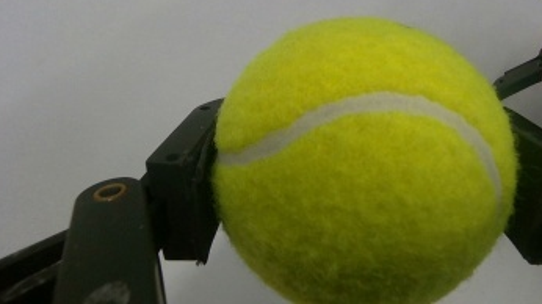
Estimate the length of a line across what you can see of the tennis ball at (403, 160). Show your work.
Actual size ≈ 6.2 cm
Edges: (216, 160), (516, 160)
Size in the image = 516 - 216 = 300 px
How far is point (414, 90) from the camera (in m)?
0.061
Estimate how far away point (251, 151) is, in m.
0.065
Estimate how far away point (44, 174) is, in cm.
17.5
